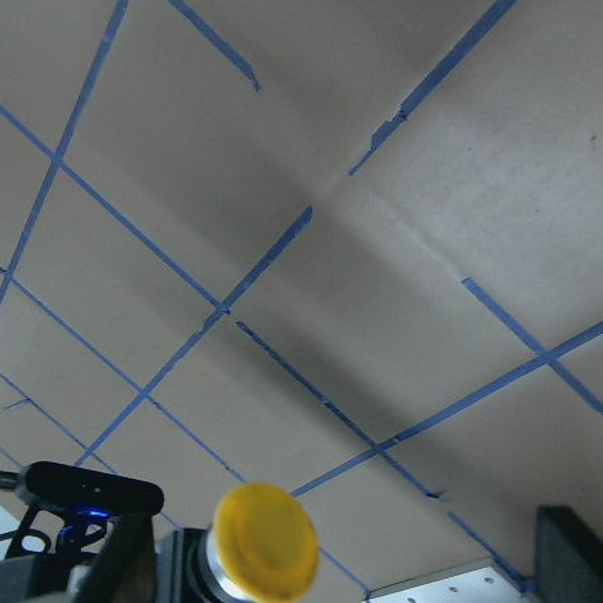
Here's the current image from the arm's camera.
**Report the distance the yellow cap lies ahead of the fingertips along the gripper's heading. Answer in a sentence.**
The approach depth from the fingertips to the yellow cap is about 10.4 centimeters.

**The yellow cap — how much sideways and how much up or down to line up? Answer in a sentence.**
The lateral and vertical move bringing the gripper in line with the yellow cap is 2.6 centimeters to the left and 5.5 centimeters down.

